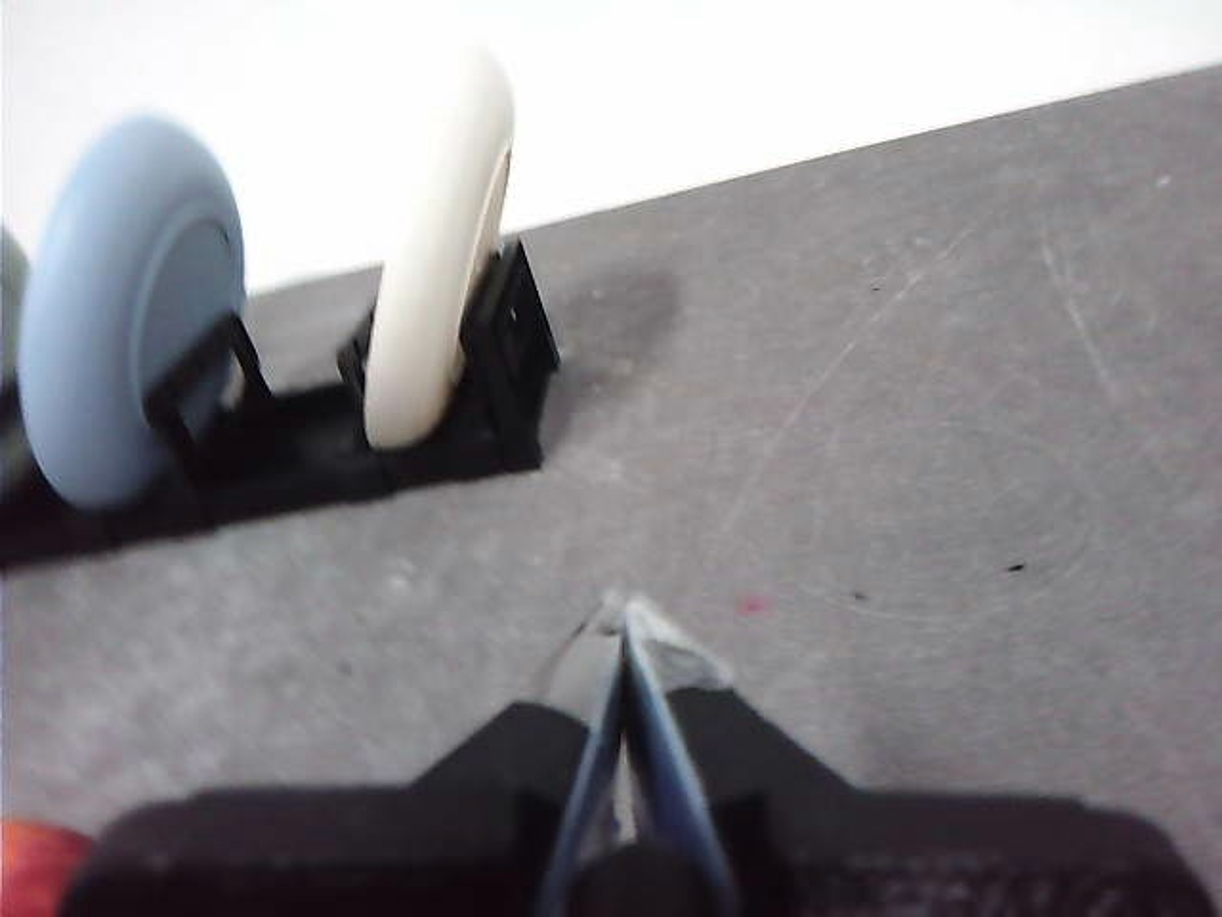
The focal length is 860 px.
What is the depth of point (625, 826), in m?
0.23
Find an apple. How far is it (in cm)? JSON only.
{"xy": [41, 854], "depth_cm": 25.3}
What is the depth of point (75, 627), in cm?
40.5
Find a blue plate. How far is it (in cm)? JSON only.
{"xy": [138, 266], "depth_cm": 38.0}
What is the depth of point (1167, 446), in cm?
32.1
